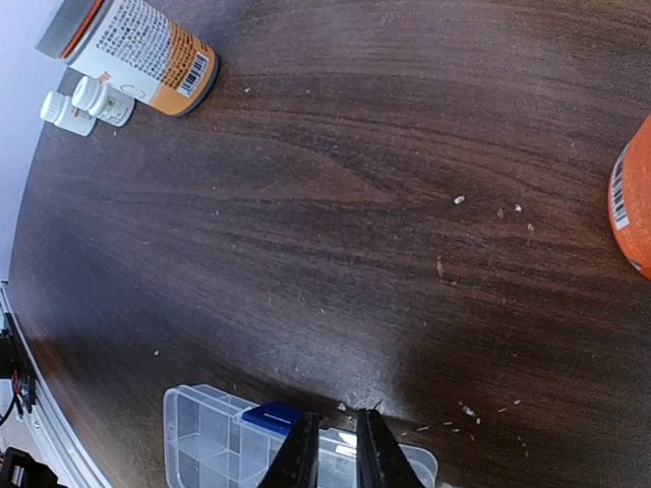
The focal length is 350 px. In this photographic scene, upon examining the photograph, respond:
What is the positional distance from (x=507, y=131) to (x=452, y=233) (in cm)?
4.4

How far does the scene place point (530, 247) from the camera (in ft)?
0.340

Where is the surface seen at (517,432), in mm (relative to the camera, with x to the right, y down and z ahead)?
(64, 66, 94)

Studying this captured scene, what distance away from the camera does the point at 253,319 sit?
15.1cm

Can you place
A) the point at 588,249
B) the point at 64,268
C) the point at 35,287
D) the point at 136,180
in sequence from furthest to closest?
the point at 35,287
the point at 64,268
the point at 136,180
the point at 588,249

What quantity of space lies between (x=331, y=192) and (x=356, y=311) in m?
0.050

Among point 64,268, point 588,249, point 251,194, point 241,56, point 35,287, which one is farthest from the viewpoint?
point 35,287

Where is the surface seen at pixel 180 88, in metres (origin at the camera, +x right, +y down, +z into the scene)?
(-0.089, -0.090, 0.177)

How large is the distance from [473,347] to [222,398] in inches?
4.51

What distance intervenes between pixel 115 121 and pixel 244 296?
0.204 metres

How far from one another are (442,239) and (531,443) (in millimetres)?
81

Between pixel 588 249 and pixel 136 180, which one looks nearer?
pixel 588 249

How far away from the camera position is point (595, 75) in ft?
0.317

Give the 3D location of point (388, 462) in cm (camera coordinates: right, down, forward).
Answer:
(1.3, 4.8, 6.4)

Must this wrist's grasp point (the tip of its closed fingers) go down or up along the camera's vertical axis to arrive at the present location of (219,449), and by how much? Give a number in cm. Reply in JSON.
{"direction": "down", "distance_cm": 5.1}

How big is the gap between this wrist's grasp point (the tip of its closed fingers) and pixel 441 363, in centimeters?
4.4

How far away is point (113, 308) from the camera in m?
0.211

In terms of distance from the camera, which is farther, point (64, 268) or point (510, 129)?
point (64, 268)

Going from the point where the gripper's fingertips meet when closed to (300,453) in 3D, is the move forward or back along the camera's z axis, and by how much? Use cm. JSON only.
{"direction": "back", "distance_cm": 2.2}

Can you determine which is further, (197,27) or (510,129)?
(197,27)

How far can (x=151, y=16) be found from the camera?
142 mm

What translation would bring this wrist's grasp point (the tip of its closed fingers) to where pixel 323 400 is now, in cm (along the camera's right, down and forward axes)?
(-0.4, 0.9, 3.7)

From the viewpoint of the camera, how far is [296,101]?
0.523ft

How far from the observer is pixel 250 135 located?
0.169 meters

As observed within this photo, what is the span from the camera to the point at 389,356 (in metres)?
0.121

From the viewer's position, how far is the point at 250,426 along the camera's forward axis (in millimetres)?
120

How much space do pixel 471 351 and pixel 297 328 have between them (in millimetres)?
70
